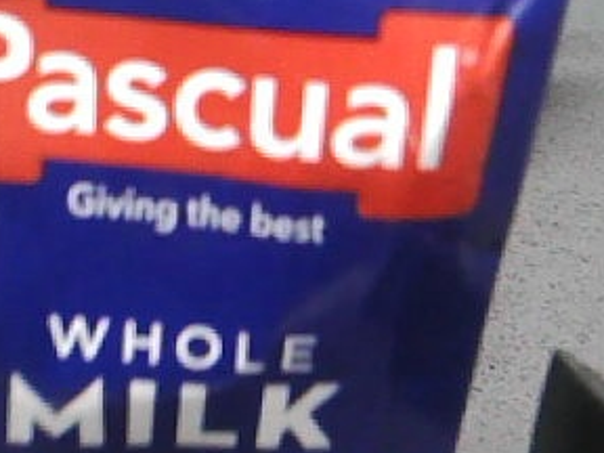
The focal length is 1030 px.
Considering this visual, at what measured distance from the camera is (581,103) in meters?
0.535

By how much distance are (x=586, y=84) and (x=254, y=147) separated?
0.484 metres

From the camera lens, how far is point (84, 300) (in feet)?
0.349

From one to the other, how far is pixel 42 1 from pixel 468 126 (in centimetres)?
4.2

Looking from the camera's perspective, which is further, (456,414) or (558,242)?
(558,242)

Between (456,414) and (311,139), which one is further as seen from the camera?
(456,414)

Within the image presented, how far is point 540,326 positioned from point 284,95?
0.284 m

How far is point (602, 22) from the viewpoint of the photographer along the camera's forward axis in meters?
0.639

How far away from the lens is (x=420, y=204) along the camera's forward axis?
0.339 feet

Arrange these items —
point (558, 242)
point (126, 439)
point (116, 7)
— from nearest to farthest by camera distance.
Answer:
point (116, 7) → point (126, 439) → point (558, 242)

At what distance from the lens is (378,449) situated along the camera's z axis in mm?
122

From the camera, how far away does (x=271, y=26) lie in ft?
0.313

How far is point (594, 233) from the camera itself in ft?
1.391

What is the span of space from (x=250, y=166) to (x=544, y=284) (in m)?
0.303

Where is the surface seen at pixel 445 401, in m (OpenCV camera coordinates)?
(0.016, 0.020, 0.120)

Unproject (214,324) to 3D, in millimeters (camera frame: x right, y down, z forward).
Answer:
(-9, 10, 109)

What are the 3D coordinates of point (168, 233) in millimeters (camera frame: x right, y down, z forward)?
(-13, 1, 103)

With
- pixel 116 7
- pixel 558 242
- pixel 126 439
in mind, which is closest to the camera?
pixel 116 7

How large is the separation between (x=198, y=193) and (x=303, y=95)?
0.047ft

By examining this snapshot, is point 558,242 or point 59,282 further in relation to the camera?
point 558,242

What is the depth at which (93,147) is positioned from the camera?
99mm

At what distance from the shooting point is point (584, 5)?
24.89 inches
